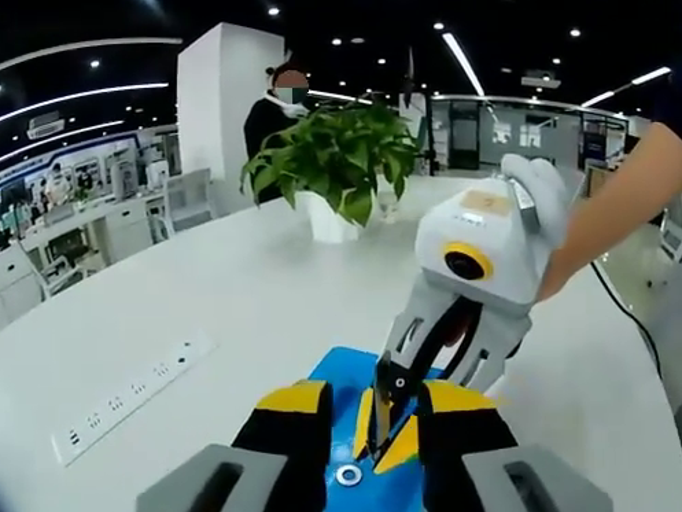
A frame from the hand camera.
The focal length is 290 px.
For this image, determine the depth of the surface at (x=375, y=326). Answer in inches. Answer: 14.7 inches
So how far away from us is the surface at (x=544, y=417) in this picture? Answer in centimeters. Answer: 19.1 centimeters
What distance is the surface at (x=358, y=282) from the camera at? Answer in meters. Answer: 0.492 meters
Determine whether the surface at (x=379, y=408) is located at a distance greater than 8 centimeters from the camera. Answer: yep
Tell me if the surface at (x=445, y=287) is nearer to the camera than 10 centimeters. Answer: nope
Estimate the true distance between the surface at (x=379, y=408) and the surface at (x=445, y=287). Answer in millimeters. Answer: 87 millimeters
